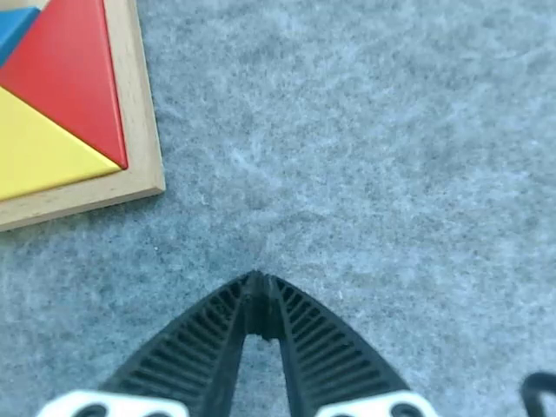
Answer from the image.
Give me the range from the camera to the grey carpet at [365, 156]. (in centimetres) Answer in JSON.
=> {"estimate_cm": 13.7}
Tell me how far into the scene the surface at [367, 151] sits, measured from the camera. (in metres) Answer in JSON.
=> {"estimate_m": 0.137}
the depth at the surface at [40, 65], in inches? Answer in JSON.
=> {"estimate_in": 5.8}
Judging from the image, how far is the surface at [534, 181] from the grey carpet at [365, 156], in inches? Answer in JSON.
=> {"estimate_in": 2.2}
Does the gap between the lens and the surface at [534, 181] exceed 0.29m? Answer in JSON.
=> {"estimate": false}
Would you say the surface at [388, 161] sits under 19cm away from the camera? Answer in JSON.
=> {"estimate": true}
